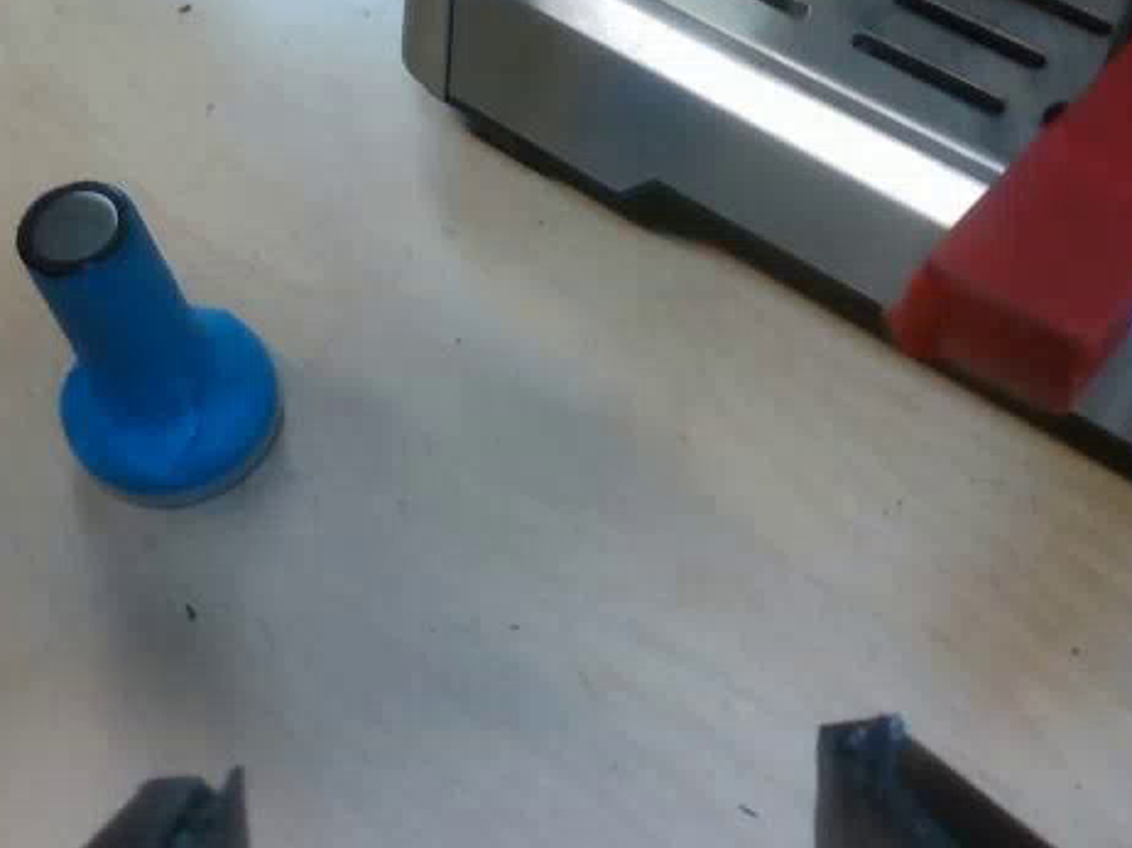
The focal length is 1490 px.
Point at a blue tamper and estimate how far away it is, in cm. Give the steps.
Location: (153, 373)
Edges: (114, 186), (195, 500)
Span in pixels = sqrt((195 - 114)^2 + (500 - 186)^2) = 324 px
Physical span ≈ 7.4 cm
Distance from the camera = focal length * physical span / span in pixels = 1490 * 7.4 / 324 = 34.0 cm
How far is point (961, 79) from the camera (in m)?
0.31
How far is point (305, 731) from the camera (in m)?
0.32
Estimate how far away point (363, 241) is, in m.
0.38
